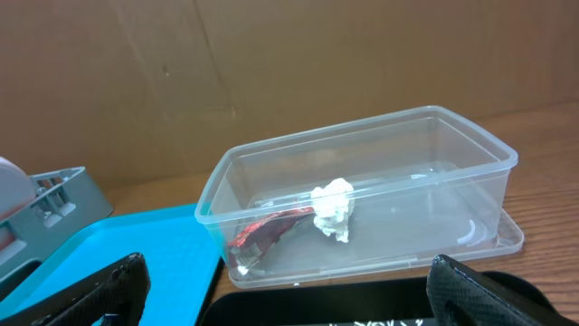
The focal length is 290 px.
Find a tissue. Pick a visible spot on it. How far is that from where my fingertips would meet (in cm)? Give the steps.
Where the fingertips would meet: pixel (286, 269), depth ≈ 9.5 cm
Tissue: pixel (332, 205), depth ≈ 27.7 cm
Forward = object depth - fingertip depth = 27.7 - 9.5 = 18.2 cm
Right of the fingertips ≈ 4.3 cm
Down from the fingertips ≈ 0.6 cm
Straight-line distance = √(forward² + right² + down²) = √(18.2² + 4.3² + 0.6²) = 18.7 cm
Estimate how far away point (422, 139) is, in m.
0.429
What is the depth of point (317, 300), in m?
0.265
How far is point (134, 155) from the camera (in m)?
0.665
